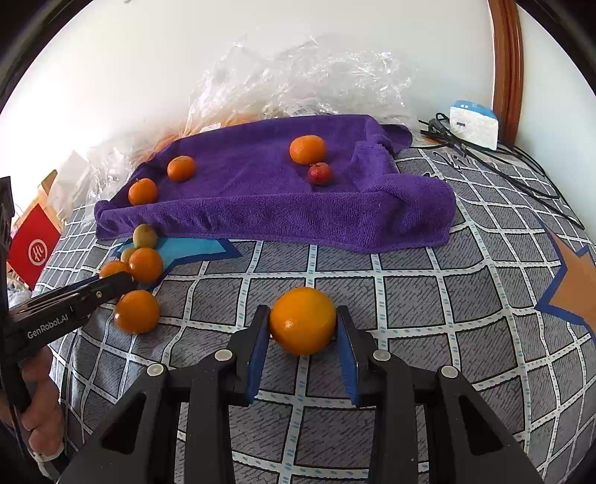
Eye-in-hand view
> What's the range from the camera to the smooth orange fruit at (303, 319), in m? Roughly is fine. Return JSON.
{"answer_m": 0.10}
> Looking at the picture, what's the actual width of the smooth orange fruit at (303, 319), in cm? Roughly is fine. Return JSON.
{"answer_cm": 3}
